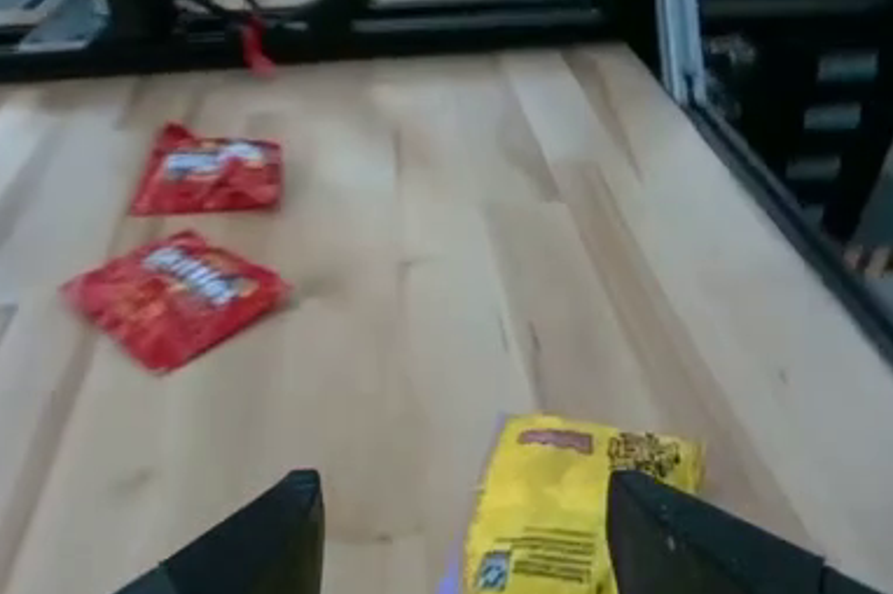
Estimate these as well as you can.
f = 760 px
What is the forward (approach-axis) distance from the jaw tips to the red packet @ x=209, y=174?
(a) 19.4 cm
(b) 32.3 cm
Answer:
b
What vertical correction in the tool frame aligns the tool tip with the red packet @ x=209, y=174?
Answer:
Up: 1.5 cm
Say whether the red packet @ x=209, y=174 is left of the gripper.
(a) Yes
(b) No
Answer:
a
